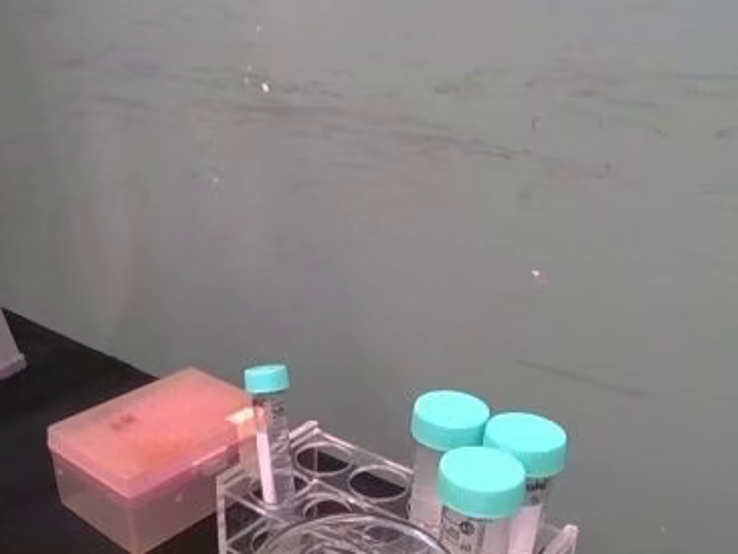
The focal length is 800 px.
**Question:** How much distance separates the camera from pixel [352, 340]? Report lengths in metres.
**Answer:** Around 0.900 m.

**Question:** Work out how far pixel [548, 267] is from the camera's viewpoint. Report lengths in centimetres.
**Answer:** It's about 73.3 cm away.

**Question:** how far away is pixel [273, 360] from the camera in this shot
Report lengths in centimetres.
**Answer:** Somewhere near 98.8 cm.

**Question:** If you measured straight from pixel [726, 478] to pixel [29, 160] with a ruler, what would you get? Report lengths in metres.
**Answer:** ~1.027 m

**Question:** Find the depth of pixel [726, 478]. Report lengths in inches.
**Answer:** I'd say 27.2 in.

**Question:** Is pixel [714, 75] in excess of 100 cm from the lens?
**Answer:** nope

